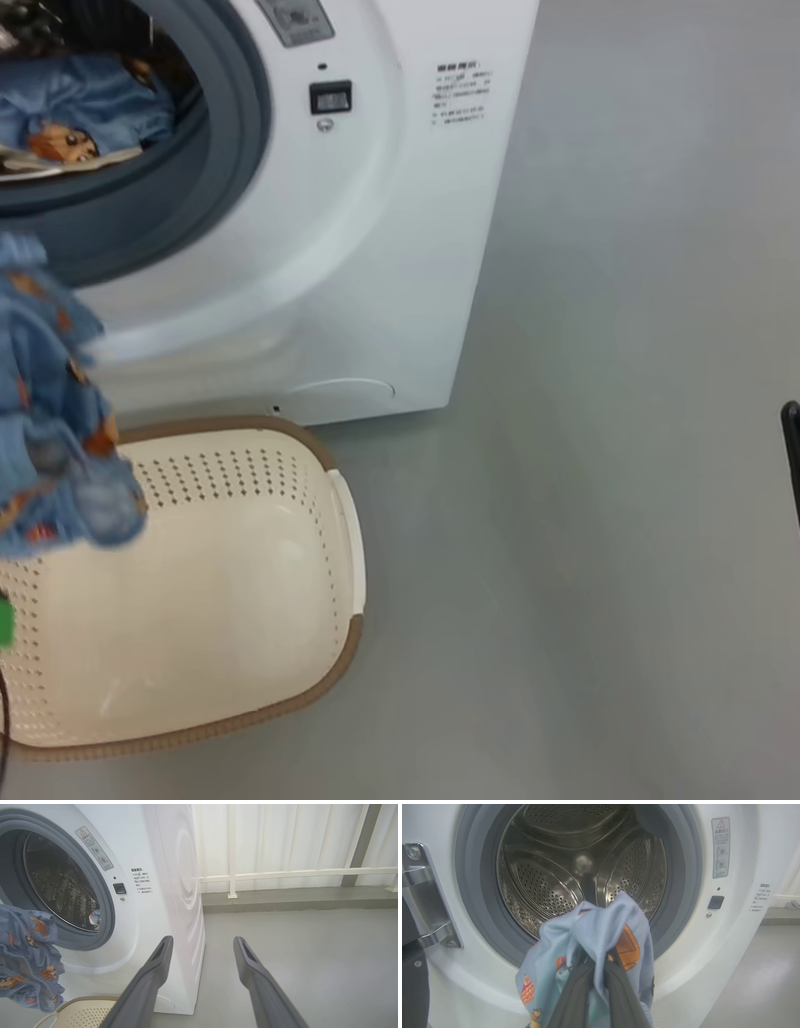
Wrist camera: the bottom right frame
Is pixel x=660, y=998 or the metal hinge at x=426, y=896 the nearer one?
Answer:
Closer: the metal hinge at x=426, y=896
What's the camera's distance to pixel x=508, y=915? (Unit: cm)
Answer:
Roughly 29.4 centimeters.
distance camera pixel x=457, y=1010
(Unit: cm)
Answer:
I'd say 25.8 centimeters.
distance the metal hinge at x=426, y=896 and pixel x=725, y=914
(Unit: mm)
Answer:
Straight line: 436 millimeters.
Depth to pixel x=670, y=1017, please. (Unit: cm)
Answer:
About 35.6 centimeters from the camera.
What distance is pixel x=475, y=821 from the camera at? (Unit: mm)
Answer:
The depth is 172 millimeters.
